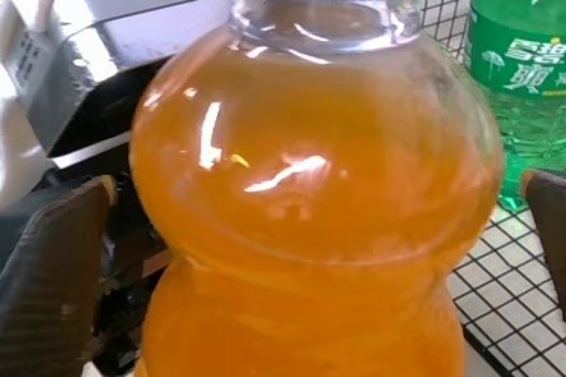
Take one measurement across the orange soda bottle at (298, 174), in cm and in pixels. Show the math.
True size ≈ 5.5 cm
Opposite edges: (134, 174), (499, 174)
Size in the image = 499 − 134 = 365 px
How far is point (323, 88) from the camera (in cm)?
7.8
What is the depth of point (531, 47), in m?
0.244
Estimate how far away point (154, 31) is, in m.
0.101
